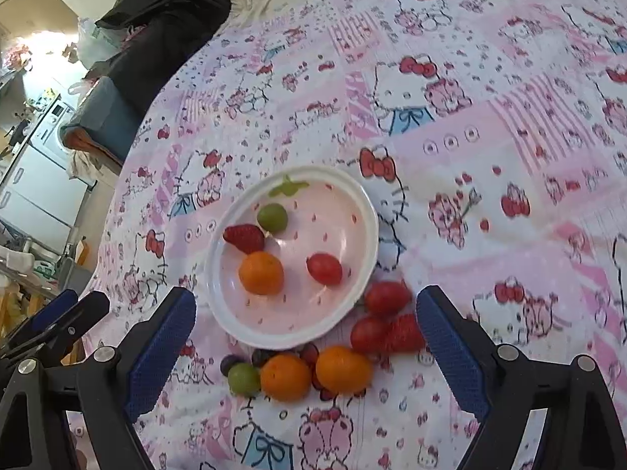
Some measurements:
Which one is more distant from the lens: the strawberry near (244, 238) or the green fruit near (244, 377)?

For the strawberry near (244, 238) versus the green fruit near (244, 377), the deeper object is the strawberry.

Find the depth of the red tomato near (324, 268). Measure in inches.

In camera coordinates, the red tomato near (324, 268) has a depth of 10.8 inches.

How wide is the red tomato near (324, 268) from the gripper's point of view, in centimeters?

In reality, the red tomato near (324, 268) is 2.9 centimeters wide.

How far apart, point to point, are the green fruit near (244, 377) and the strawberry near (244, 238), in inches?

Straight-line distance, the green fruit near (244, 377) to the strawberry near (244, 238): 5.7 inches.

